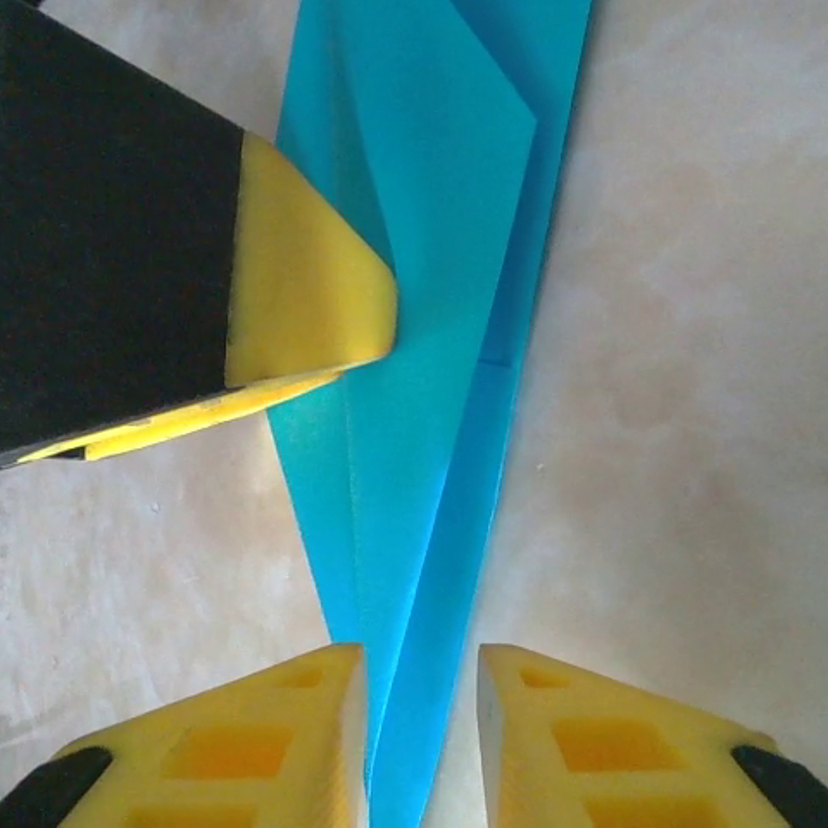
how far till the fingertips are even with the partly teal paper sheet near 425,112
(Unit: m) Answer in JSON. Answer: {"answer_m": 0.070}
